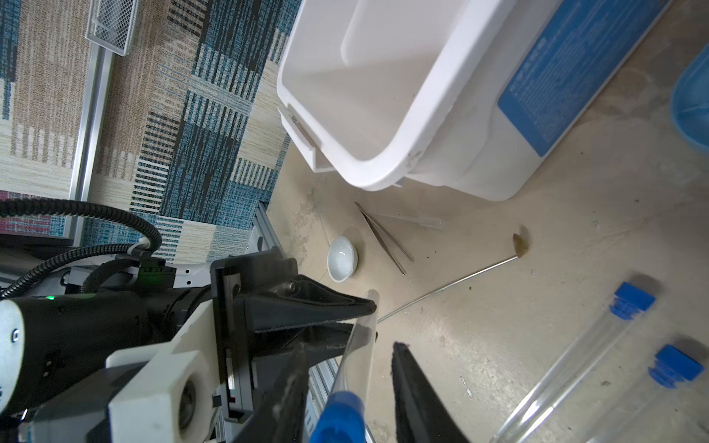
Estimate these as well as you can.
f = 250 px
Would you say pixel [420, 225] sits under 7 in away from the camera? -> no
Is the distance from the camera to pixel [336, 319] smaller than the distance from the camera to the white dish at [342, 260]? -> yes
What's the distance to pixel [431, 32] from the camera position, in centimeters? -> Maybe 30.1 cm.
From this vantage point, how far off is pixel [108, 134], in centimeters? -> I'd estimate 56.0 cm.
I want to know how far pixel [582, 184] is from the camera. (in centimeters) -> Pixel [582, 184] sits about 19.3 cm away.
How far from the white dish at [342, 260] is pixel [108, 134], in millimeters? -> 603 mm or so.
